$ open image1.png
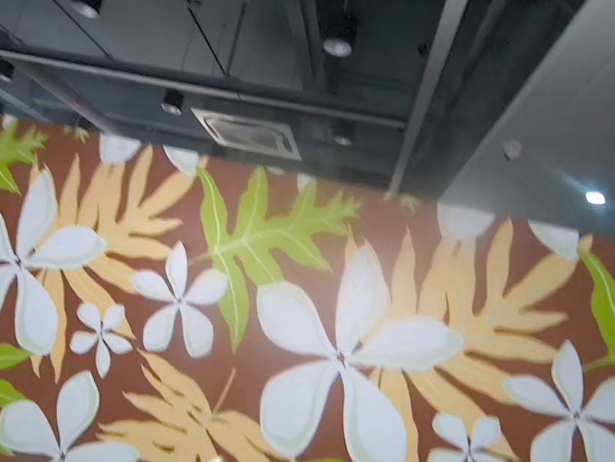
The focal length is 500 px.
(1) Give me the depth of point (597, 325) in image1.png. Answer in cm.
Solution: approx. 63.9 centimeters
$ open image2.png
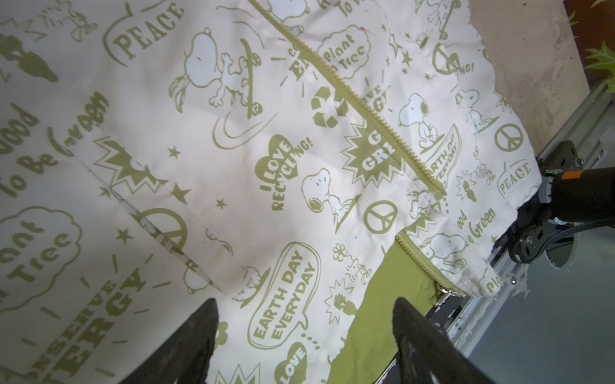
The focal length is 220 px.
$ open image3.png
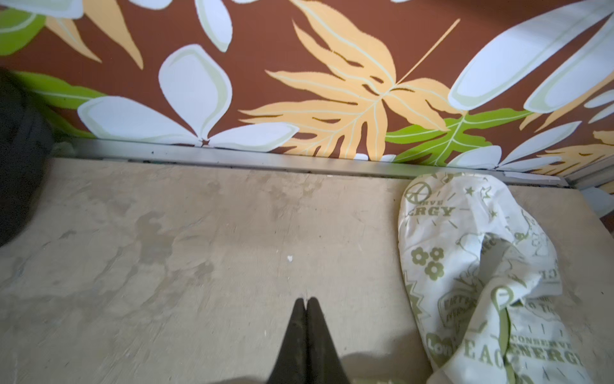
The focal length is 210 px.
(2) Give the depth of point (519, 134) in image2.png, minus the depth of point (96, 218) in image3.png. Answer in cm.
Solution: 5.8 centimeters
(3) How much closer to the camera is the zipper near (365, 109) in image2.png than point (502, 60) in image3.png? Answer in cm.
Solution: 3.8 centimeters
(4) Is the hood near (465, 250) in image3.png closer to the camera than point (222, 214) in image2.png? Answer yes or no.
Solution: no
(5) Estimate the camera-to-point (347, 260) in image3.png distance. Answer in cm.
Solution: approx. 23.5 centimeters
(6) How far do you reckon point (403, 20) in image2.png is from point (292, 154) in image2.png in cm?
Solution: approx. 16.6 centimeters
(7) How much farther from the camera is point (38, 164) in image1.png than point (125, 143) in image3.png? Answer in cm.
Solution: 48.7 centimeters
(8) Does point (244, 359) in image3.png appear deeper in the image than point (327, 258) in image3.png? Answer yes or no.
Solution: no
